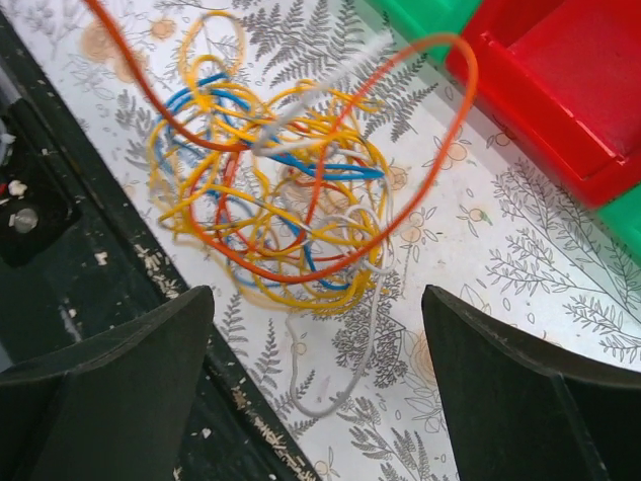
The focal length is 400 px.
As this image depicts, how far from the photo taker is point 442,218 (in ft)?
0.827

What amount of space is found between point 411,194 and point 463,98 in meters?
0.072

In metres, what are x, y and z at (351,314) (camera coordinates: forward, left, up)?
(0.253, -0.020, -0.047)

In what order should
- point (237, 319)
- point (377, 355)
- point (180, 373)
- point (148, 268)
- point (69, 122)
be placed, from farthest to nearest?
point (69, 122)
point (148, 268)
point (237, 319)
point (377, 355)
point (180, 373)

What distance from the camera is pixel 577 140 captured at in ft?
0.670

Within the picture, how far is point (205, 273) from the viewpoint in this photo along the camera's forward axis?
276 mm

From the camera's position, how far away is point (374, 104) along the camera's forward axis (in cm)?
27.2

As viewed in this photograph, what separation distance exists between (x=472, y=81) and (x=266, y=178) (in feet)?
0.468

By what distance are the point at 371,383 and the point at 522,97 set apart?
18.6 centimetres

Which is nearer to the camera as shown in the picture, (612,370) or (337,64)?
(612,370)

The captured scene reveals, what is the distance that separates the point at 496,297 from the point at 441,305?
12.9cm

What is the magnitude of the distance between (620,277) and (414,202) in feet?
0.412

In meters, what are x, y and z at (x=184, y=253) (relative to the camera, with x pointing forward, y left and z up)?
(0.281, 0.096, -0.009)

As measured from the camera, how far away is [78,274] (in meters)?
0.299

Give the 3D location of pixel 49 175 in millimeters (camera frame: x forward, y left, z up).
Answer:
(309, 213, 51)

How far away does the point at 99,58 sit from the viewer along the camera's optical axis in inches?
12.70

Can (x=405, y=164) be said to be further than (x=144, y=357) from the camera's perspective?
Yes

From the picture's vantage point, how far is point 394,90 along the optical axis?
271 mm

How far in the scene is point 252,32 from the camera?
0.299 metres

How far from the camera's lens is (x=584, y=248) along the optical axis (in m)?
0.234

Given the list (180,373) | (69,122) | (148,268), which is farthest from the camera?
(69,122)

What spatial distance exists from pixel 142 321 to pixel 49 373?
0.038 metres

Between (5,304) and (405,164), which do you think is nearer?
(405,164)
